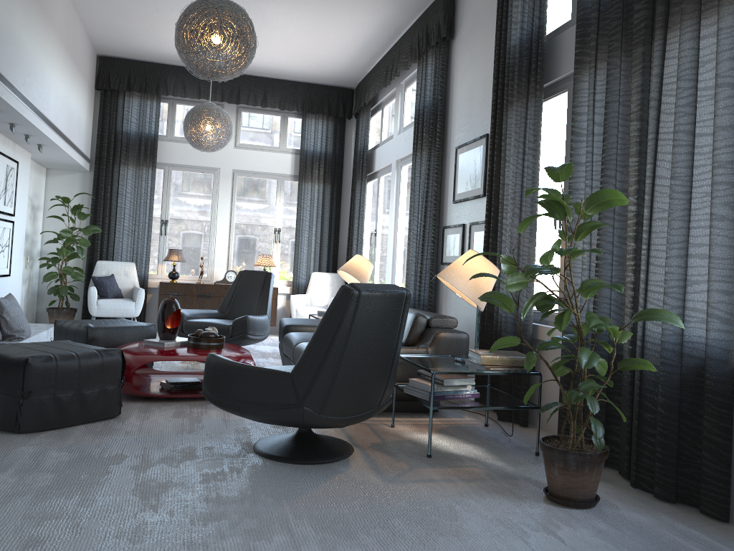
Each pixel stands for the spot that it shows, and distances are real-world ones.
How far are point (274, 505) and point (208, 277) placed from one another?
6044 mm

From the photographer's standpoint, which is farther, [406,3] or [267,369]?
[406,3]

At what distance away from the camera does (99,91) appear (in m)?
7.80

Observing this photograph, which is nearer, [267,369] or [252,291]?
[267,369]

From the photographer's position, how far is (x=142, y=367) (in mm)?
4629

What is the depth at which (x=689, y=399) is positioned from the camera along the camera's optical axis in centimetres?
256

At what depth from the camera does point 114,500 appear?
226cm

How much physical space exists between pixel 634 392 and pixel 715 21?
62.1 inches

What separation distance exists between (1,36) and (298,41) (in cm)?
330

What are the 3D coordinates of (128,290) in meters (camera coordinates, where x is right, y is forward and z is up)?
(-2.84, 7.57, -0.49)

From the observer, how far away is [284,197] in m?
8.38

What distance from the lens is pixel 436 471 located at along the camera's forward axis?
9.20 ft

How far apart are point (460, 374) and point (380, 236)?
4.50 meters

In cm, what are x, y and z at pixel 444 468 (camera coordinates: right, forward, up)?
(35, 285, -98)

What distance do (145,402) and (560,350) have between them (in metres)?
2.48

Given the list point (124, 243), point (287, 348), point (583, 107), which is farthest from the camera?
point (124, 243)

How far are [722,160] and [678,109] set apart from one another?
0.31 m

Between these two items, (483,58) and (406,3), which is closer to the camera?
(483,58)

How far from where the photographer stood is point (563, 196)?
8.59 ft

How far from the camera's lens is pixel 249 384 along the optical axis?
8.98 ft

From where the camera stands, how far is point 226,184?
817cm

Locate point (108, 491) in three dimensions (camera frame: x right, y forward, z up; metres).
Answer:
(-0.95, 2.35, -0.89)

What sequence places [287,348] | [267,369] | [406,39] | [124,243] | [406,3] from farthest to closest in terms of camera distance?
[124,243]
[406,39]
[406,3]
[287,348]
[267,369]
